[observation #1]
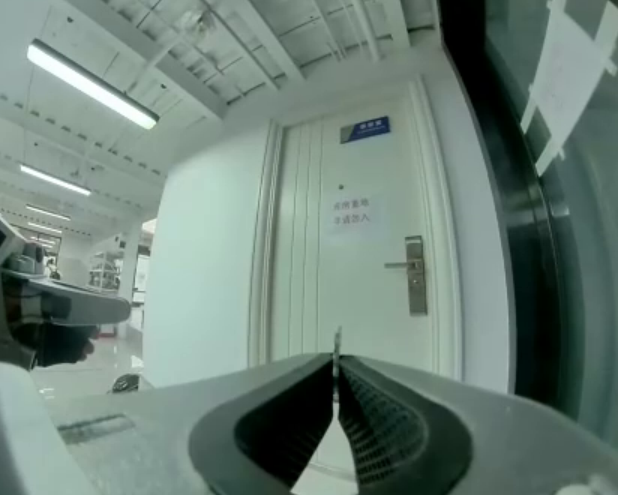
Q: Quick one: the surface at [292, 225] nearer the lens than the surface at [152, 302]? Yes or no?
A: Yes
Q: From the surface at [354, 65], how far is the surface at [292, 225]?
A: 4 feet
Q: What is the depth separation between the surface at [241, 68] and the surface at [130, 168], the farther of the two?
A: 5 feet
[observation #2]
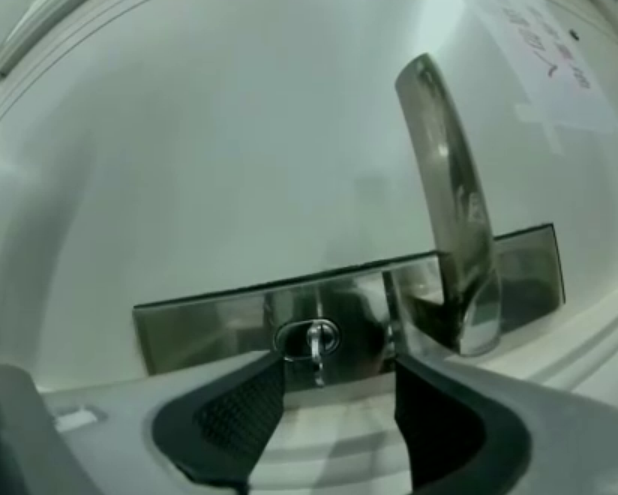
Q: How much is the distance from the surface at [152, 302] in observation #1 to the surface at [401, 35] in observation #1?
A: 9 feet
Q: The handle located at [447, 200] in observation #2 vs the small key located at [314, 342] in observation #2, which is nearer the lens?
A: The handle
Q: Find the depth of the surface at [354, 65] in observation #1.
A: 4 feet
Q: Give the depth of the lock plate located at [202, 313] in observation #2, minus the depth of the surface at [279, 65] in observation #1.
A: -4 feet
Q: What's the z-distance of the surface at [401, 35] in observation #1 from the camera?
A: 4 feet
